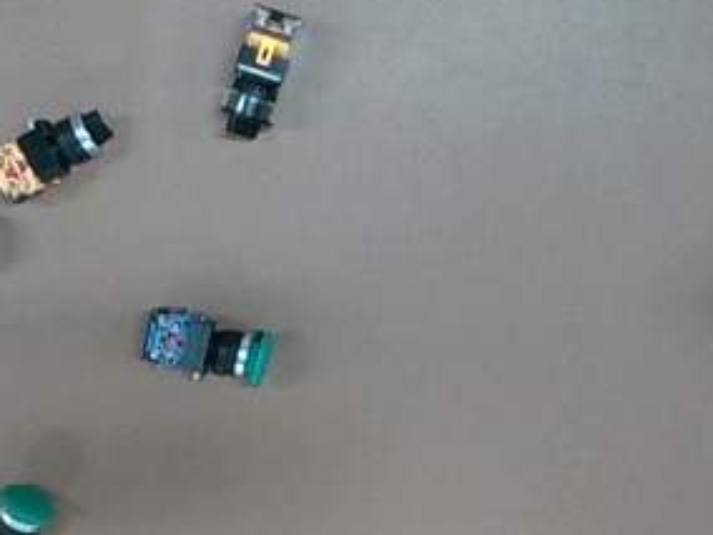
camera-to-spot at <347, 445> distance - 0.65 meters.
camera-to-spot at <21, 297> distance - 0.63 meters.
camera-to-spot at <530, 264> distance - 0.64 meters.
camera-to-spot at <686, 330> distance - 0.64 meters.
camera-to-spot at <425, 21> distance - 0.62 meters.
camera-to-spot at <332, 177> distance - 0.63 meters.
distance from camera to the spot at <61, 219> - 0.62 meters.
